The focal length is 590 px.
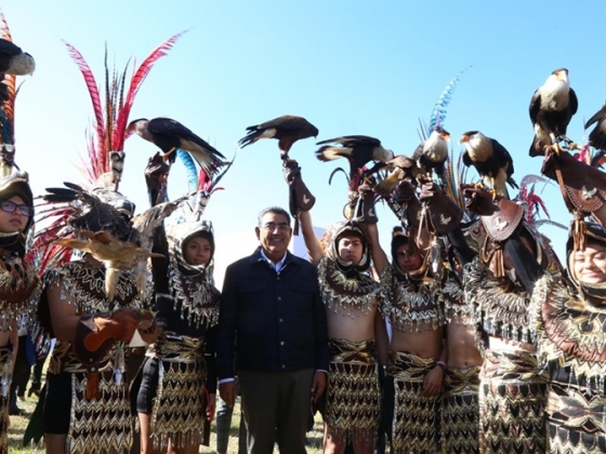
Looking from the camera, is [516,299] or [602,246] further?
[516,299]

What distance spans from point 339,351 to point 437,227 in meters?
1.26

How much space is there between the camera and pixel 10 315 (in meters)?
3.43

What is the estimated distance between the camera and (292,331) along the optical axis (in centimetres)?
439

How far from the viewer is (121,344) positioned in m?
3.90

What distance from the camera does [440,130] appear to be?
15.1ft

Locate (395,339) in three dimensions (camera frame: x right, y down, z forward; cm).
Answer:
(75, 91, 474)

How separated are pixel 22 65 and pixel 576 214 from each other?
10.5ft

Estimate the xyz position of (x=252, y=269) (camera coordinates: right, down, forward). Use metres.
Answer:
(-0.39, 0.33, 4.58)

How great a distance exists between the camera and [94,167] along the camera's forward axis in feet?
16.2

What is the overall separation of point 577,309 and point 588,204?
0.60 metres

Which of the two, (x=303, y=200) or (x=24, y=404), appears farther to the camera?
(x=24, y=404)

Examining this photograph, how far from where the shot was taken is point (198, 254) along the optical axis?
15.8ft

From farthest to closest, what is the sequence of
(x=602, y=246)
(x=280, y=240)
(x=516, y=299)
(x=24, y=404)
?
(x=24, y=404) > (x=280, y=240) > (x=516, y=299) > (x=602, y=246)

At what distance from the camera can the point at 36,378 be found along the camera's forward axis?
536cm

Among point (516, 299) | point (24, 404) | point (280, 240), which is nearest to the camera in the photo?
point (516, 299)

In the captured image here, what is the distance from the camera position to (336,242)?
16.3 feet

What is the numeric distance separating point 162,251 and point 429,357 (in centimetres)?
222

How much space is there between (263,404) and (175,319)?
96 cm

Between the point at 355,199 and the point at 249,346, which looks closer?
the point at 249,346

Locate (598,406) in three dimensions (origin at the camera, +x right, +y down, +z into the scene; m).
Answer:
(1.56, 0.95, 3.10)

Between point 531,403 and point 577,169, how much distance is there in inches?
62.9

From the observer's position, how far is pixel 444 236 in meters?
4.58
